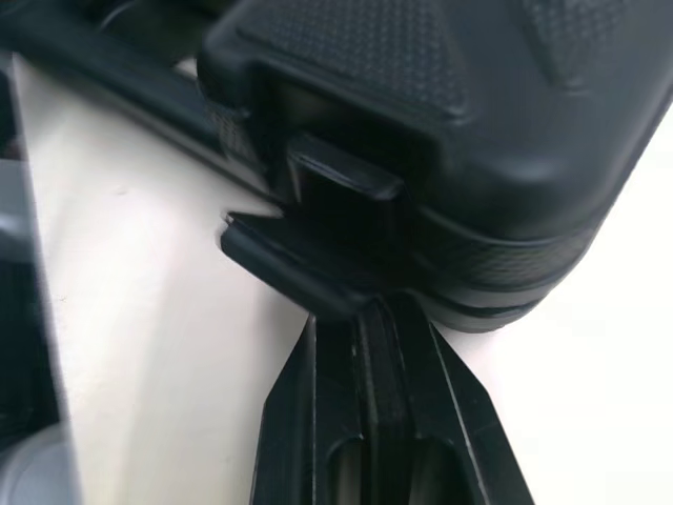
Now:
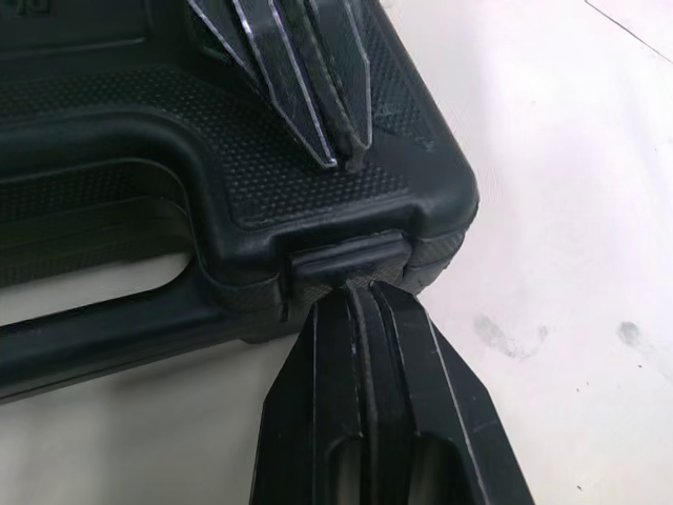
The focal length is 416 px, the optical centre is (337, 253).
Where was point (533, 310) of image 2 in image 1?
out of view
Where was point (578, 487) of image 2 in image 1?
out of view
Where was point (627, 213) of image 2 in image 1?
out of view
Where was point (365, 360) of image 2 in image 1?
on the gripper
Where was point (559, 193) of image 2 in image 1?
out of view
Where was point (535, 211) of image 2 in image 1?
out of view
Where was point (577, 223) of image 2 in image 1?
out of view
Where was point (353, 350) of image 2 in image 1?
on the gripper
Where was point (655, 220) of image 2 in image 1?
out of view
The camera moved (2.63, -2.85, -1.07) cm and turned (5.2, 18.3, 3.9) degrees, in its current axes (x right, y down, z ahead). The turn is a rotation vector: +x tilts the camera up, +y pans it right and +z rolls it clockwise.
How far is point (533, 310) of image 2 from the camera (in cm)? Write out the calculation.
In image 1: out of view, so can't triangulate
Estimated depth ≈ 12.9 cm
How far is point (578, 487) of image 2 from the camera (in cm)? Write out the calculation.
In image 1: out of view, so can't triangulate
Estimated depth ≈ 10.8 cm
